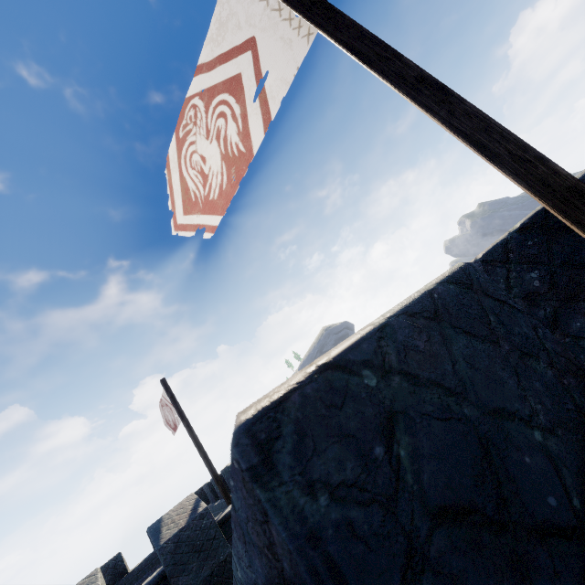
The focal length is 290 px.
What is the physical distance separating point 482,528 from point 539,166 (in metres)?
1.89

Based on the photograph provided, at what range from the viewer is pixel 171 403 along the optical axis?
35.8 feet

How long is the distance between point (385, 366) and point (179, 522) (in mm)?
9442

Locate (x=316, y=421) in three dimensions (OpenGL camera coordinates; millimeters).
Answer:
(52, -275, -623)

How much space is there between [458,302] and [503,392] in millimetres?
347

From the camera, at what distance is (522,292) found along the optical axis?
7.14 feet

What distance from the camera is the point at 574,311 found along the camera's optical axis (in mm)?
2072

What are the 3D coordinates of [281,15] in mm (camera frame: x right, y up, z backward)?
(-102, 2465, -2607)

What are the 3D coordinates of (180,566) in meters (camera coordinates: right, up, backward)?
(-2.64, -6.45, -6.89)

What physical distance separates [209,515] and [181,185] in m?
8.21

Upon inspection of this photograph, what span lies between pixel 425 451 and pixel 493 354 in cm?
52

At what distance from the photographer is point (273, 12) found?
2645mm

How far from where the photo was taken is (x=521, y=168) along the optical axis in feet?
5.62

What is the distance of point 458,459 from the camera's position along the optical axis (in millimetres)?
697

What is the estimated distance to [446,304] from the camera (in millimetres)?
1075

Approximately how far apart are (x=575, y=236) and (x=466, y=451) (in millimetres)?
2347

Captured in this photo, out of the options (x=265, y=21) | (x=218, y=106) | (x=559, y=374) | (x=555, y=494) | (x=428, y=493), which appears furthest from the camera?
(x=218, y=106)

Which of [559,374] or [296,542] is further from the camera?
[559,374]

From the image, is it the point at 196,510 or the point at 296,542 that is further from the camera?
the point at 196,510

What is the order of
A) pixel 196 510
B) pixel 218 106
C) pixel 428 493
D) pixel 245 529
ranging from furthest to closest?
1. pixel 196 510
2. pixel 218 106
3. pixel 245 529
4. pixel 428 493

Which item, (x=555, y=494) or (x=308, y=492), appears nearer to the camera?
(x=308, y=492)

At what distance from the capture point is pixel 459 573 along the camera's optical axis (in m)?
0.55

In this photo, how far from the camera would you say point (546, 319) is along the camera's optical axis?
82.9 inches
